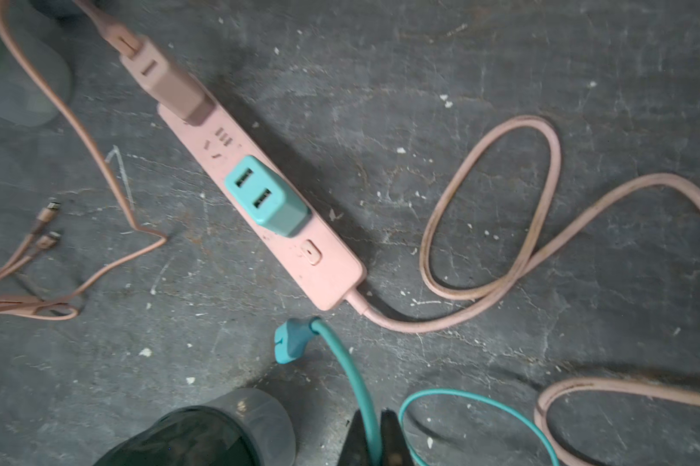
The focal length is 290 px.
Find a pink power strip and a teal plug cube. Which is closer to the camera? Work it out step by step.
Pink power strip: at (315, 256), depth ≈ 21.2 cm
Teal plug cube: at (264, 194), depth ≈ 17.7 cm
Compare the depths: 17.7 < 21.2
Answer: teal plug cube
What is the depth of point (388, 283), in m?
0.231
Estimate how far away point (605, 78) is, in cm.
22.0
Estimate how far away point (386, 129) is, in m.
0.245
